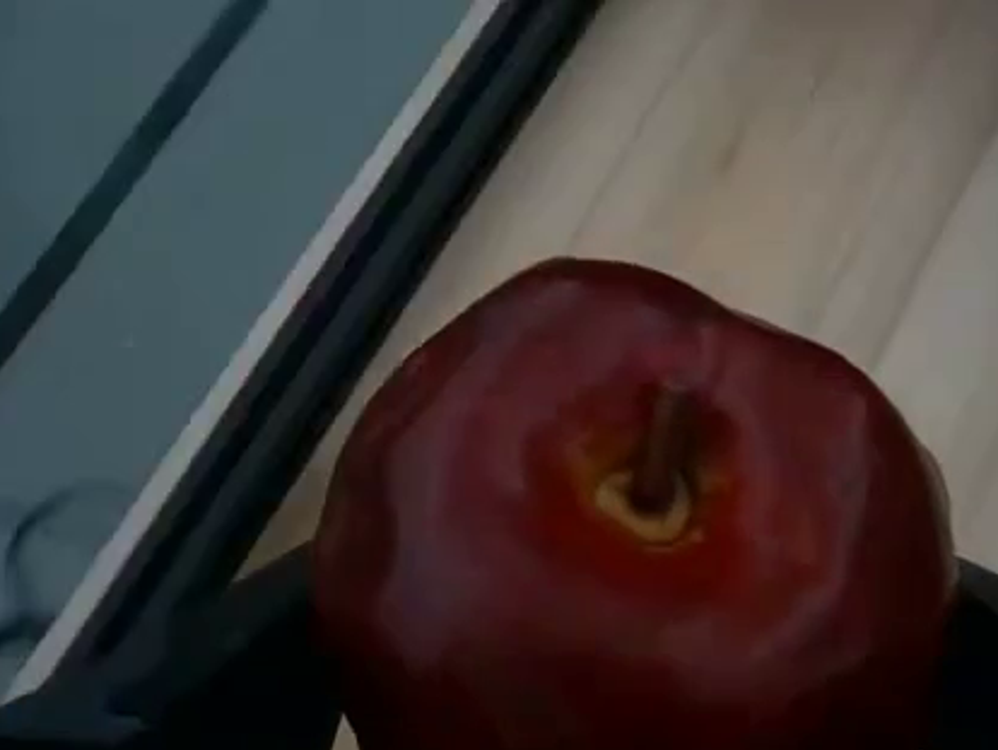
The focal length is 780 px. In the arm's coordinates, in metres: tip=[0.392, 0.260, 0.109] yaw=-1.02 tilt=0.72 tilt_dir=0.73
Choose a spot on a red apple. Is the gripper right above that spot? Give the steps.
Red apple: at (627, 567)
Spot straight below the gripper: (634, 577)
Offset right in the image: about 0.002 m
Offset up in the image: about -0.007 m
Image right, in the arm's axes = (cos(yaw), sin(yaw)) = (cos(-1.02), sin(-1.02)) = (0.523, -0.852)
Image up, in the arm's axes = (-sin(yaw), cos(yaw)) = (0.852, 0.523)
Move = offset right * image right + offset up * image up = 0.002 * (0.523, -0.852) + (-0.007) * (0.852, 0.523) = (-0.005, -0.005) m
New position = tip + move = (0.392, 0.260) + (-0.005, -0.005) = (0.387, 0.255) m
Distance to move = sqrt((-0.005)^2 + (-0.005)^2) = 0.007 m
Lined up (within 0.02 m)? 0.007 < 0.02, so yes
